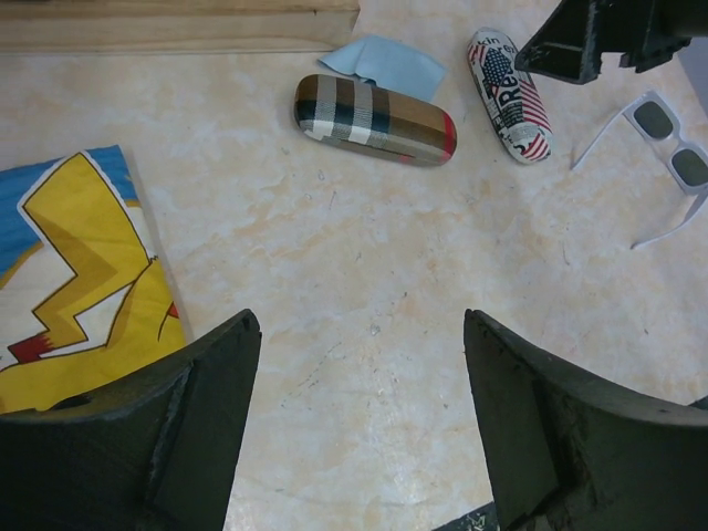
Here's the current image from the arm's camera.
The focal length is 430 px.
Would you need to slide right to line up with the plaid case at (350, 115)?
No
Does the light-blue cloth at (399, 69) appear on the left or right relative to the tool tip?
right
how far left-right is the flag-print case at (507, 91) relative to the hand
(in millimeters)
right by 149
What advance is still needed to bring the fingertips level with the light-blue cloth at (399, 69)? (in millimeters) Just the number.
359
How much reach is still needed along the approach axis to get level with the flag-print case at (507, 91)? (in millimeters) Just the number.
347
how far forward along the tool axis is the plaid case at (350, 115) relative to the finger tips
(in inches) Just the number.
10.2
